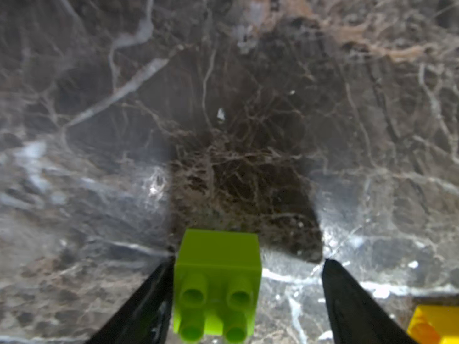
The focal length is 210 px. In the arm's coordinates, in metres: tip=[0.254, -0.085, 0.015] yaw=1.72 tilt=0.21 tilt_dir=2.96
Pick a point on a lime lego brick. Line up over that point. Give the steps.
Lime lego brick: pixel (217, 286)
Going straight down, the gripper lands at: (246, 269)
Error right in the picture ≈ -0.012 m
Error up in the picture ≈ 0.010 m (measured in the arm's xy plane; from this camera angle, the point appears below the landing spot)
Picture right, in the arm's axes = (cos(yaw), sin(yaw)) = (cos(1.72), sin(1.72)) = (-0.149, 0.989)
Picture up, in the arm's axes = (-sin(yaw), cos(yaw)) = (-0.989, -0.149)
Move = error right × picture right + error up × picture up = -0.012 × (-0.149, 0.989) + 0.010 × (-0.989, -0.149) = (-0.008, -0.013) m
Goal = tip + move = (0.254, -0.085) + (-0.008, -0.013) = (0.246, -0.098) m
Length of the move = √((-0.008)² + (-0.013)²) = 0.015 m
Already lined up (within 0.02 m)? 0.015 < 0.02, so yes
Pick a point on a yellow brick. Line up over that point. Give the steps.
Yellow brick: pixel (458, 326)
Going straight down, the gripper lands at: (246, 269)
Error right in the picture ≈ 0.102 m
Error up in the picture ≈ -0.032 m
Picture right, in the arm's axes = (cos(yaw), sin(yaw)) = (cos(1.72), sin(1.72)) = (-0.149, 0.989)
Picture up, in the arm's axes = (-sin(yaw), cos(yaw)) = (-0.989, -0.149)
Move = error right × picture right + error up × picture up = 0.102 × (-0.149, 0.989) + (-0.032) × (-0.989, -0.149) = (0.016, 0.106) m
Goal = tip + move = (0.254, -0.085) + (0.016, 0.106) = (0.270, 0.021) m
Length of the move = √(0.016² + 0.106²) = 0.107 m
Already lined up (within 0.02 m)? 0.107 ≥ 0.02, so no
